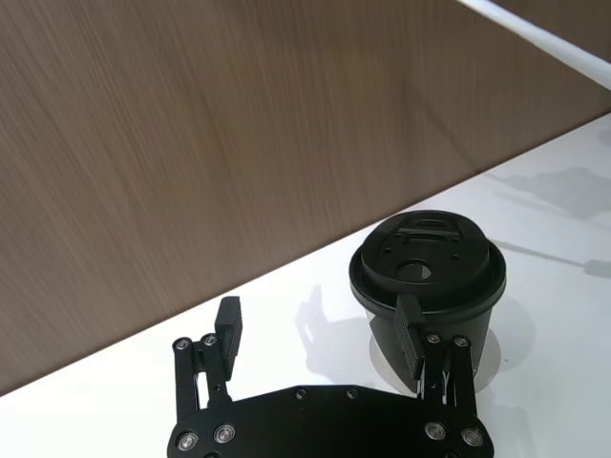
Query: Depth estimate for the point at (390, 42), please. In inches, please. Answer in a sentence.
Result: Looking through the camera, the point at (390, 42) is about 15.0 inches away.
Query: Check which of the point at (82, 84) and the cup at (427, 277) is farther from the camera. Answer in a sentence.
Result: In terms of distance to the camera, between the point at (82, 84) and the cup at (427, 277) the larger belongs to the point at (82, 84).
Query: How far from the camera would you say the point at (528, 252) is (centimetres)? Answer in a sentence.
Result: The point at (528, 252) sits 35.6 centimetres from the camera.
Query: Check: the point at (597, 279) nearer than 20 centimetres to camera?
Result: No
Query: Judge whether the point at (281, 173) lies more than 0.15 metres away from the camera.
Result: Yes
